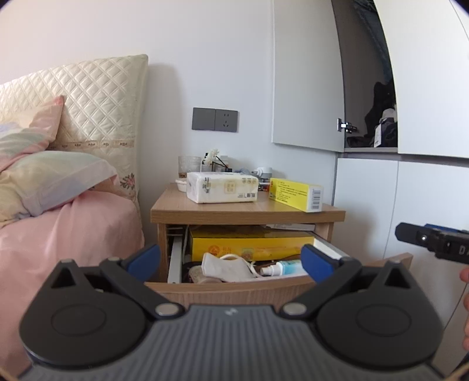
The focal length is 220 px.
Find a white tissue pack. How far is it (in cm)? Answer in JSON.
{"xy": [205, 187], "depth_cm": 41.5}
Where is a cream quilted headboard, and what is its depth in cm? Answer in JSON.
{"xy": [103, 91], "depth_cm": 56.1}
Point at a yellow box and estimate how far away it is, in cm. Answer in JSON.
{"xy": [251, 242], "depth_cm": 41.8}
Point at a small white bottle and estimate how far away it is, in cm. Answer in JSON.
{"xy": [284, 268], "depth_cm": 39.9}
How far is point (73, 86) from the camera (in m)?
0.531
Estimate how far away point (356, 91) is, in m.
0.843
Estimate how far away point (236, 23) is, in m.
0.719
